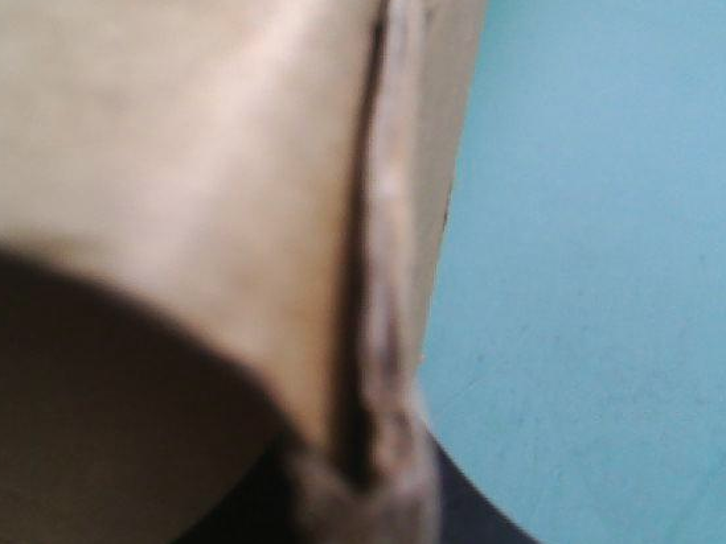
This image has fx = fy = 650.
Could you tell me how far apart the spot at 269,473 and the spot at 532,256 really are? 22.6 centimeters
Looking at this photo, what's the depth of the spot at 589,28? 37.8 centimeters
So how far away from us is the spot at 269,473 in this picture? 8.6 centimeters
